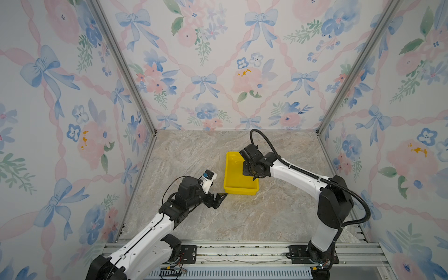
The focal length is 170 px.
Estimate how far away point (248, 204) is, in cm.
90.2
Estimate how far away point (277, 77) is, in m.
0.963
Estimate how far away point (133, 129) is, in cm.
102.4
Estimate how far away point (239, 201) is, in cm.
91.1
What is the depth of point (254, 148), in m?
0.693
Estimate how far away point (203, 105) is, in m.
1.100
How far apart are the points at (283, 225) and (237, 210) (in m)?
0.233
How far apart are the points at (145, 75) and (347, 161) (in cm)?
122.6
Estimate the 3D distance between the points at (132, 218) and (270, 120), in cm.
99.3
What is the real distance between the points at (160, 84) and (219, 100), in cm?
35.0
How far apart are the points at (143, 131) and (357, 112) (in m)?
1.261
